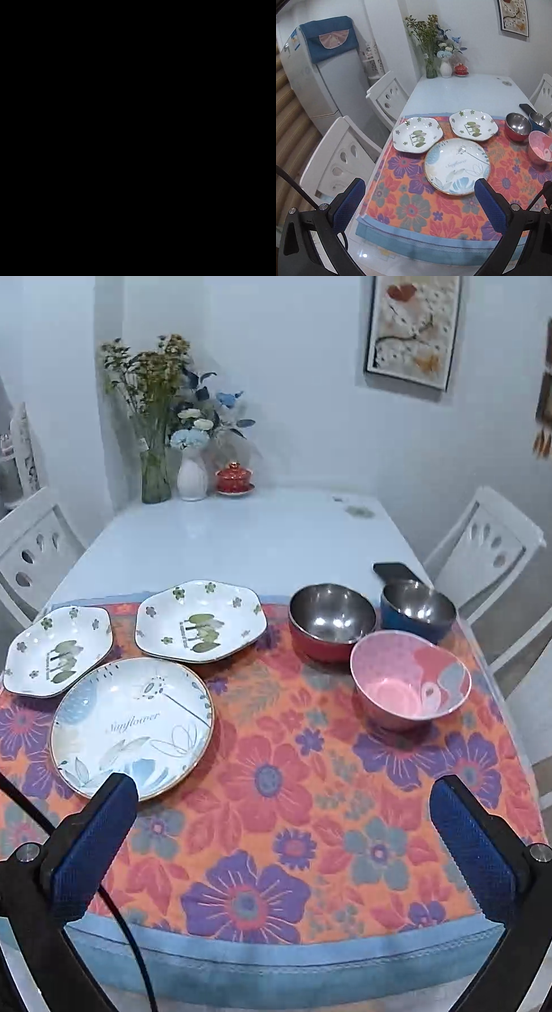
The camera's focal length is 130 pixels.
Determine whether the flowered cloth @ (420, 204) is positioned farther from the camera than the red steel-lined bowl @ (518, 127). Answer yes or no.
Answer:
no
Which one's nearer, the red lidded cup @ (461, 69) or the black phone @ (527, 107)? Tell me briefly.
Answer:
The black phone.
Compute the norm of the vector from the flowered cloth @ (420, 204) to the red steel-lined bowl @ (518, 127). Use cm. No need to be exact. Tell me briefly.
Answer:
It's about 46 centimeters.
distance camera the fridge @ (314, 85)
Use cm. No need to be exact. Tell me briefly.
Answer:
I'd estimate 69 centimeters.
What's the depth to point (329, 52) (cm)? No need to be exact. Tell me briefly.
Answer:
66 centimeters, roughly.
How far off is point (427, 171) from whoever took this picture (cm)? No need to be exact. Tell me briefly.
Answer:
Around 37 centimeters.
How far off is point (404, 70) from whoever took this picture (cm)? No need to be exact. Tell me briefly.
Answer:
I'd estimate 88 centimeters.
200 centimeters — is point (314, 87) closer than that to the camera? Answer yes or no.
Answer:
yes
